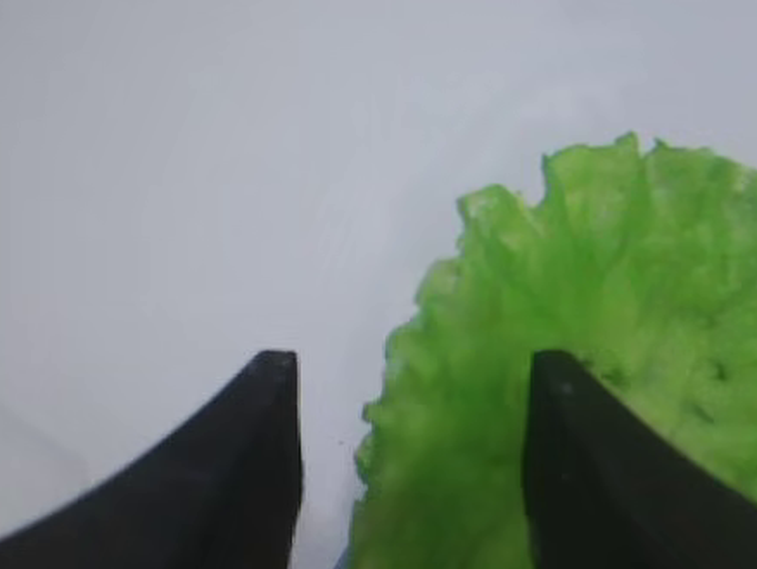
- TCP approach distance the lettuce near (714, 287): 3.0 centimetres
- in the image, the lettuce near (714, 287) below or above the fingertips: above
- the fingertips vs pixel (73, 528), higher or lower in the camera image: higher
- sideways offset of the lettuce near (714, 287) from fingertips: right 5.3 centimetres
